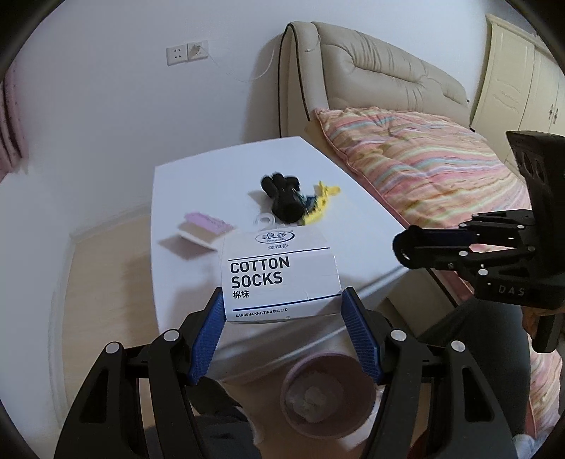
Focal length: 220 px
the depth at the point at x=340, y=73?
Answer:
0.631 m
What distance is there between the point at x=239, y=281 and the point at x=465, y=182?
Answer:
0.823 m
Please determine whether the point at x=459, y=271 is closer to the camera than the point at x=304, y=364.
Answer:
yes
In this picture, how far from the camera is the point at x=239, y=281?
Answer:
0.112 m
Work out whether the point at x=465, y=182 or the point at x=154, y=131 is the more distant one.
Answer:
the point at x=154, y=131
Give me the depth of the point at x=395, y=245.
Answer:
0.171 m
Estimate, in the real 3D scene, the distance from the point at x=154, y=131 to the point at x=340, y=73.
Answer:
0.797 m
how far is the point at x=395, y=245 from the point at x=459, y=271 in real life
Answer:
0.064 m
